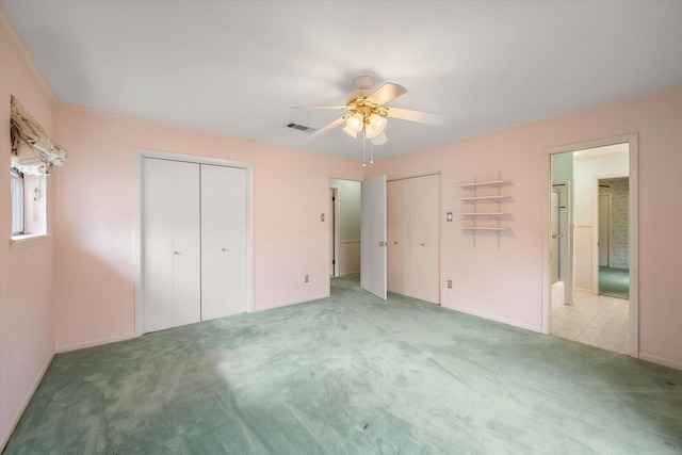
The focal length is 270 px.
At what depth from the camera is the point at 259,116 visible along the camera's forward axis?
2.89 metres

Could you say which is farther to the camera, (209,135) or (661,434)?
(209,135)

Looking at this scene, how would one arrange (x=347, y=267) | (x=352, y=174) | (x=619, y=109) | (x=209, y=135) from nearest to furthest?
(x=619, y=109), (x=209, y=135), (x=352, y=174), (x=347, y=267)

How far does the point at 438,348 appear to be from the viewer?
2.64 m

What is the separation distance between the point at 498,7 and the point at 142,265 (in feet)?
12.4

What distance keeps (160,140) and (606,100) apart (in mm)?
4570

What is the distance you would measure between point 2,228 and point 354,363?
2.48 metres

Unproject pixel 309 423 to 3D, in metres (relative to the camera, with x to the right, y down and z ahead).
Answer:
(-0.19, 1.21, 1.67)

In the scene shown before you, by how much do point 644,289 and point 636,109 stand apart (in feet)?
5.36

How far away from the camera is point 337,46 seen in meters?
1.73

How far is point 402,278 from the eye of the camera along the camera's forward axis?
15.3 feet

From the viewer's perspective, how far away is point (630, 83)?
2223mm

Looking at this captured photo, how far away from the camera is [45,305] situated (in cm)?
230

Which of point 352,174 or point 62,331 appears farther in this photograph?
point 352,174

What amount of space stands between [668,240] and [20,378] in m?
5.03

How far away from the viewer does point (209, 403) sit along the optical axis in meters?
1.86

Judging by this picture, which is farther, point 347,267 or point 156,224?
point 347,267

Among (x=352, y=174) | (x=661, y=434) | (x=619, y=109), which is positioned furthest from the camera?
(x=352, y=174)

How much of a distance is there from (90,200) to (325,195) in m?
2.89

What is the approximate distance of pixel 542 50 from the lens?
179cm

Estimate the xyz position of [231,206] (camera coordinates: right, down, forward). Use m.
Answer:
(-1.46, -0.28, 3.63)

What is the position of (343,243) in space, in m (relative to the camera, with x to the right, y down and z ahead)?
(0.06, 0.38, 6.44)

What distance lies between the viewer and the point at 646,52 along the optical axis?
1819 mm
